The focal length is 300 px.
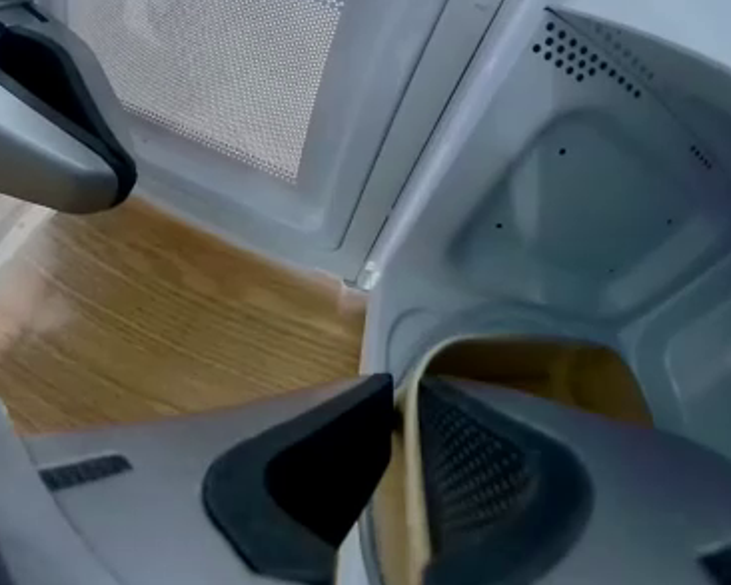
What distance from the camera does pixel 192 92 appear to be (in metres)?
0.15

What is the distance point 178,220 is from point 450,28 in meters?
0.23

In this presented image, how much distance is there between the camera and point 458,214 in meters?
0.15

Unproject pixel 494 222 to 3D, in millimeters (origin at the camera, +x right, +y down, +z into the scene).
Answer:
(82, -43, 176)

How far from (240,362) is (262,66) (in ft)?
0.59

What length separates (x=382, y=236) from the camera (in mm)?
181

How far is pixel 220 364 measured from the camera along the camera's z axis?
0.20 metres

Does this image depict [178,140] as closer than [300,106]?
No

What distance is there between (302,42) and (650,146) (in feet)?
0.60

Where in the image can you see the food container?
[546, 368]

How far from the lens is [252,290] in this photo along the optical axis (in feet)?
0.72

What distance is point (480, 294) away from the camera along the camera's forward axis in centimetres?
20.6

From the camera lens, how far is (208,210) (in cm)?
21.2

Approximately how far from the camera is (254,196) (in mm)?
195

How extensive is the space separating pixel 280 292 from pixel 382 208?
0.347 ft

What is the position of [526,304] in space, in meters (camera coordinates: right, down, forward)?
(0.123, 0.013, 0.213)

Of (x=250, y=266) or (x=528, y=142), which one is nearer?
(x=528, y=142)

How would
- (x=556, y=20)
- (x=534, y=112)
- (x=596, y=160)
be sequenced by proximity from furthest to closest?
(x=596, y=160), (x=534, y=112), (x=556, y=20)
